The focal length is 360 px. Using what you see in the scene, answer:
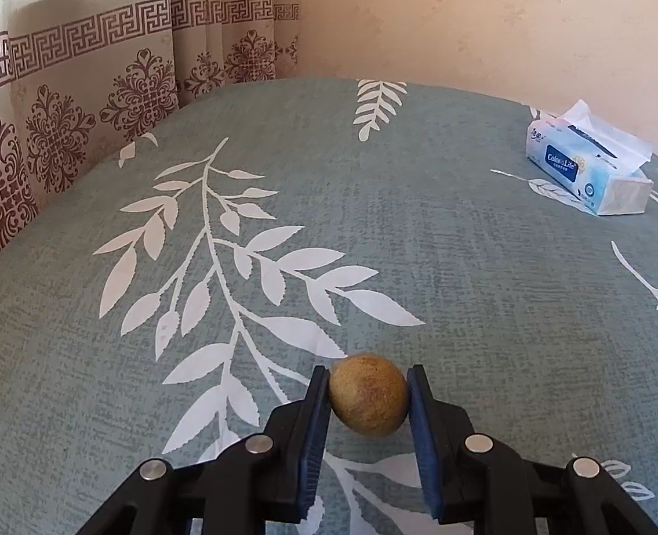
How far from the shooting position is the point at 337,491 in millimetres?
114

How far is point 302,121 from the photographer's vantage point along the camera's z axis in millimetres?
373

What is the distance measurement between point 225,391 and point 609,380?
19.4 centimetres

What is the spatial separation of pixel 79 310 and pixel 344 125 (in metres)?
0.31

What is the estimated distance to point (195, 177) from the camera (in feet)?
0.91

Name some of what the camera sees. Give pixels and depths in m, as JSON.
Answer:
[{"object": "small tan round fruit", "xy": [368, 394], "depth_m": 0.103}, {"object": "teal leaf-print tablecloth", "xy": [431, 250], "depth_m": 0.215}]

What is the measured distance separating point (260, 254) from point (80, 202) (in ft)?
0.60

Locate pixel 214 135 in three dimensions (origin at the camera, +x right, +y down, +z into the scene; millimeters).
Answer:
(-124, -141, 351)

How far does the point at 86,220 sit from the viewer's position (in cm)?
22.8

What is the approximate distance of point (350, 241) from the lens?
0.727ft

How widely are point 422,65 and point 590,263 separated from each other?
91.8cm

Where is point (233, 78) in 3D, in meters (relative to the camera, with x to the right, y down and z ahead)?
(-0.208, -0.394, 0.655)

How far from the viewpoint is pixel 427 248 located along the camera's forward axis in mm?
217

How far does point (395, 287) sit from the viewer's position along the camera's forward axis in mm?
192

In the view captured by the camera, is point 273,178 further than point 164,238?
Yes

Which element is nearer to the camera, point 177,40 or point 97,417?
point 97,417

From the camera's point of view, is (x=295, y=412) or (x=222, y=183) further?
(x=222, y=183)

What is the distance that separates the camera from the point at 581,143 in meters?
0.27
